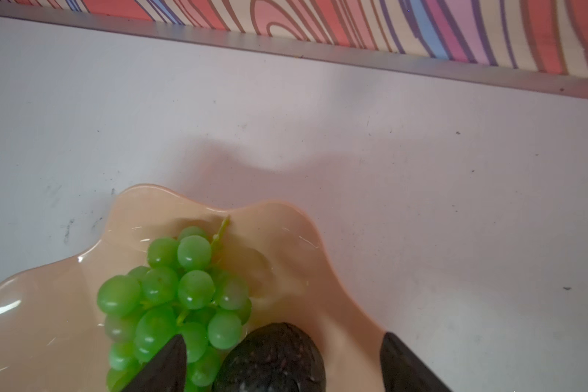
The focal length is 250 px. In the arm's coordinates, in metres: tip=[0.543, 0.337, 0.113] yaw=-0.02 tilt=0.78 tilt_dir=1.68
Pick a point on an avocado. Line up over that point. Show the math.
Avocado: at (268, 380)
Where the gripper would land: (288, 329)
Offset right in the picture ≈ -0.009 m
Offset up in the picture ≈ -0.019 m
Picture right, in the arm's axes = (cos(yaw), sin(yaw)) = (cos(-0.02), sin(-0.02)) = (1.000, -0.020)
Picture up, in the arm's axes = (-sin(yaw), cos(yaw)) = (0.020, 1.000)
Move = offset right × picture right + offset up × picture up = -0.009 × (1.000, -0.020) + (-0.019) × (0.020, 1.000) = (-0.009, -0.019) m
New position = tip + move = (0.543, 0.337) + (-0.009, -0.019) = (0.534, 0.318) m
Length of the move = √((-0.009)² + (-0.019)²) = 0.021 m
Lined up to begin with (within 0.02 m)? 0.021 ≥ 0.02, so no
